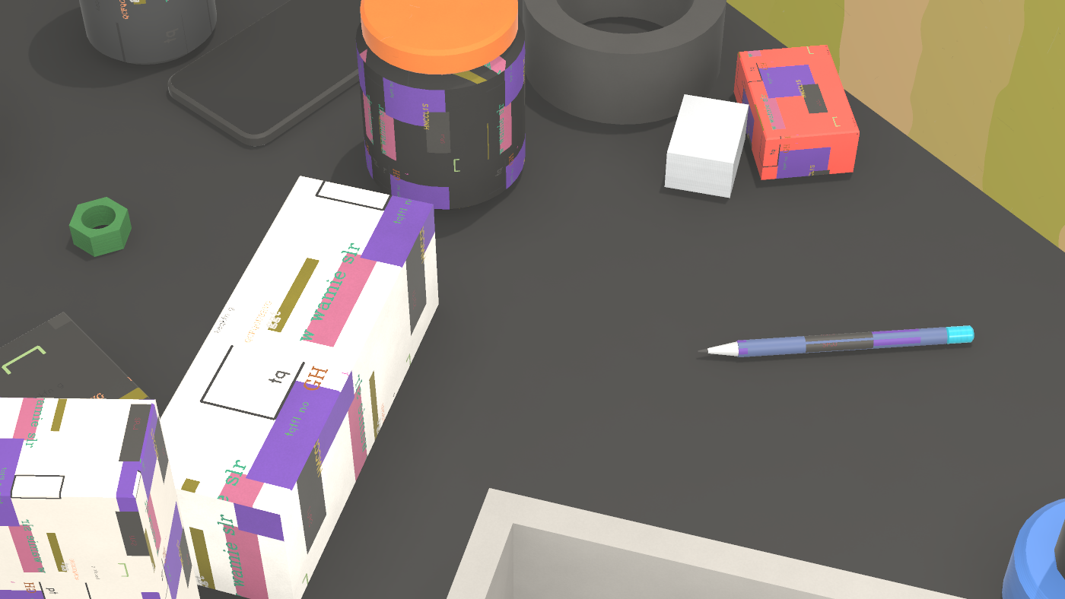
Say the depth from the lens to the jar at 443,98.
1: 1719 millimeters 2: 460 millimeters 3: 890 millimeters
3: 890 millimeters
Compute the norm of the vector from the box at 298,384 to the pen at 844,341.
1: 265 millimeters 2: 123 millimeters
1: 265 millimeters
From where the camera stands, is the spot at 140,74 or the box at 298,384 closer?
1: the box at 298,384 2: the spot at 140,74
1: the box at 298,384
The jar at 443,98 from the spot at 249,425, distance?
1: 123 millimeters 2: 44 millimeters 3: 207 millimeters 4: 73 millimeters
3: 207 millimeters
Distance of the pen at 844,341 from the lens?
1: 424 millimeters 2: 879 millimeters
2: 879 millimeters
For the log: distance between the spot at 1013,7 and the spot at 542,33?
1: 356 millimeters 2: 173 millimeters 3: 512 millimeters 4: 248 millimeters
1: 356 millimeters
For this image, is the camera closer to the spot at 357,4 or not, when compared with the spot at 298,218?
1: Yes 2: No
2: No
